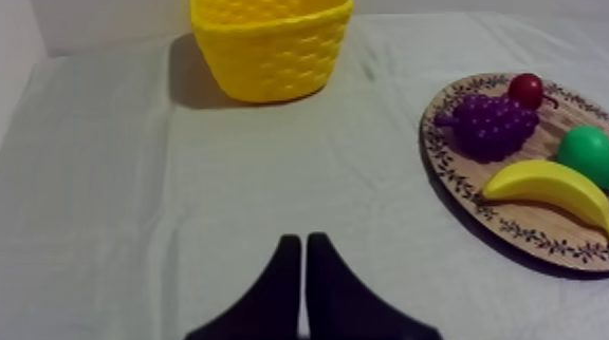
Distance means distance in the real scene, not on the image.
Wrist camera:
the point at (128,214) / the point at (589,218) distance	0.46 meters.
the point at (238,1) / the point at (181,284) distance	0.45 meters.
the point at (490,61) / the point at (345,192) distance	0.36 meters.
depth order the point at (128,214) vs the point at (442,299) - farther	The point at (128,214).
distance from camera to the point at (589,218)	0.34 meters.
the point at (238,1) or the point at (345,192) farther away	The point at (238,1).
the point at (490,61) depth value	0.58 meters.
